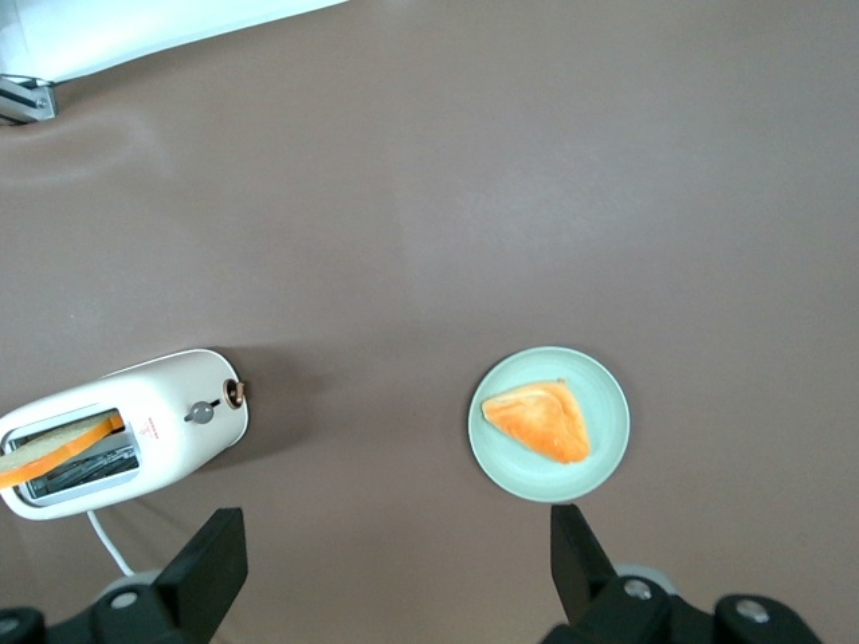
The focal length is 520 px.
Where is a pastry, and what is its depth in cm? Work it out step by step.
Position in the image: (540, 420)
Endpoints: (523, 387), (547, 458)
Apparent size = sqrt((547 - 523)^2 + (458 - 387)^2) = 75 px
True size: about 9.3 cm
Depth = focal length * true size / apparent size = 520 * 9.3 / 75 = 64.5 cm
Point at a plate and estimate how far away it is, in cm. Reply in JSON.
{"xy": [611, 404], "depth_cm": 65.0}
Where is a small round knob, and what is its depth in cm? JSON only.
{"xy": [238, 392], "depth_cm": 64.5}
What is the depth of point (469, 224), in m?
0.65
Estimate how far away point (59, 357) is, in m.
0.70
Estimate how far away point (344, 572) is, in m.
0.71
